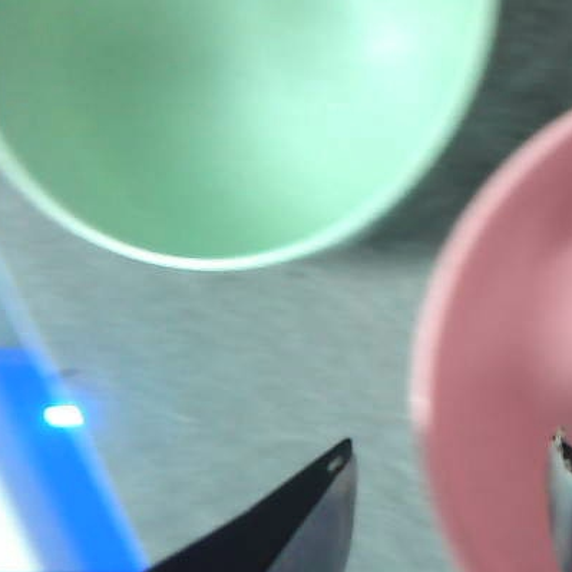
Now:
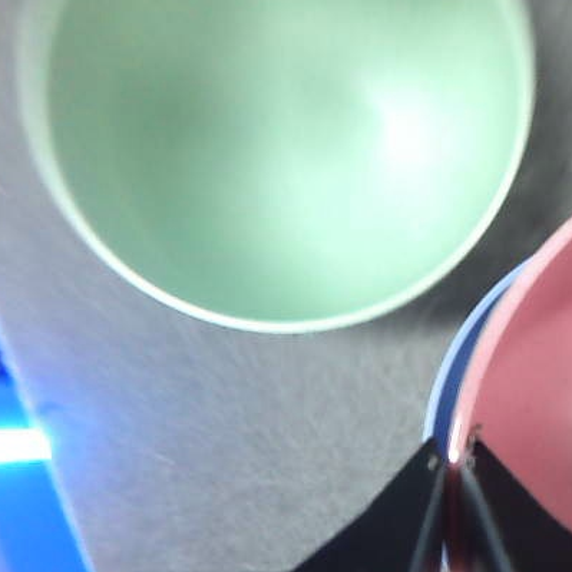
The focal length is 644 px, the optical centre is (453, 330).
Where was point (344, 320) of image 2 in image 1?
[296, 246]
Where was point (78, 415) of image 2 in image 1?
[97, 378]
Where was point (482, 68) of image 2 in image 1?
out of view
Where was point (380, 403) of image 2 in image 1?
[398, 343]
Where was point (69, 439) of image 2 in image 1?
[95, 404]
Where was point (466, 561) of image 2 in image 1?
on the gripper
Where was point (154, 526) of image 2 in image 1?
[183, 487]
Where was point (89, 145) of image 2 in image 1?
[35, 87]
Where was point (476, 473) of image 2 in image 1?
on the gripper
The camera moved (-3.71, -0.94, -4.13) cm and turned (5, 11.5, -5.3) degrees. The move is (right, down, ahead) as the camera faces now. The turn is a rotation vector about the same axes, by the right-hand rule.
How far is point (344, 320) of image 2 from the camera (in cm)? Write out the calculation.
Match in image 1: (296, 246)
Lens distortion: small
Corrected for the turn = (296, 246) rotated by (-5, -11.5, 5.3) degrees = (159, 278)
Disparity in x = 159 − 344 = -185 px
Pixels from centre = 159 − 453 = -294 px
Depth = (focal length × move right − pixels from centre × move ahead) ÷ disparity = (644 × (-3.71) − (-294) × (-4.13)) ÷ (-185) = (-2389.24 − 1214.22) ÷ (-185) = -3603.46 ÷ (-185) = 19.5 cm
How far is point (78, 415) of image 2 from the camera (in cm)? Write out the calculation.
Match in image 1: (97, 378)
Lens distortion: small
Corrected for the turn = (97, 378) rotated by (-5, -11.5, 5.3) degrees = (-107, 402)
Disparity in x = -107 − 78 = -185 px
Pixels from centre = -107 − 453 = -560 px
Depth = (focal length × move right − pixels from centre × move ahead) ÷ disparity = (644 × (-3.71) − (-560) × (-4.13)) ÷ (-185) = (-2389.24 − 2312.8) ÷ (-185) = -4702.04 ÷ (-185) = 25.4 cm
